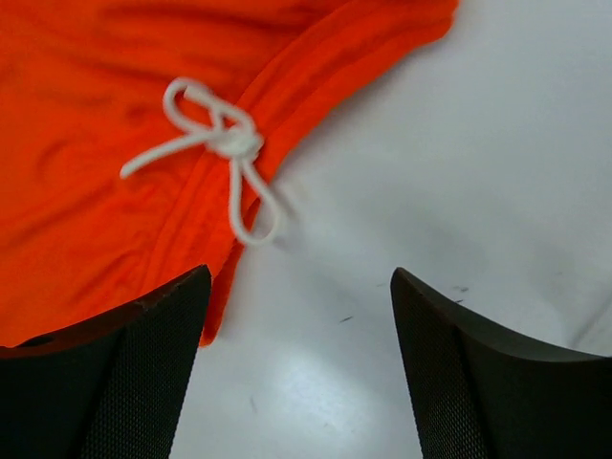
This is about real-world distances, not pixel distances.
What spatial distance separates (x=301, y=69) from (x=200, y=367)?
0.725ft

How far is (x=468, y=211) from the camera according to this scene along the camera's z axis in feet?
0.874

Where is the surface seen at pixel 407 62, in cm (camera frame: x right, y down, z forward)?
(6.3, -11.1, 25.2)

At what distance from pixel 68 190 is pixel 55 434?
23.1 centimetres

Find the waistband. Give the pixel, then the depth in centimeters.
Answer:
[316,86], 23.0 centimeters

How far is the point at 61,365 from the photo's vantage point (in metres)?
0.063

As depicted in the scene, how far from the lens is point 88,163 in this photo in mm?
248

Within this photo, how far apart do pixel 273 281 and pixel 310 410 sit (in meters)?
0.106

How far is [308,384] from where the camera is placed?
283 mm

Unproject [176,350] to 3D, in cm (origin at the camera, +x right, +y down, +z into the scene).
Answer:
(-4.2, 3.8, 11.4)

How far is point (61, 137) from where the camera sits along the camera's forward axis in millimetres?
246

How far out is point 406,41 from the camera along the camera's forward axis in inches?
9.19

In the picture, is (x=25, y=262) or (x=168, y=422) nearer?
(x=168, y=422)

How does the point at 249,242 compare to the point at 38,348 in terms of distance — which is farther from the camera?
the point at 249,242

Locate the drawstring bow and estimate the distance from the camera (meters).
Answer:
(225, 143), 0.231 meters

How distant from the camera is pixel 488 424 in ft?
0.218

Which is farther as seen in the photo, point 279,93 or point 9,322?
point 9,322

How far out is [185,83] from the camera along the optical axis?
23.3 cm

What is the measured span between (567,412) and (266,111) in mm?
215
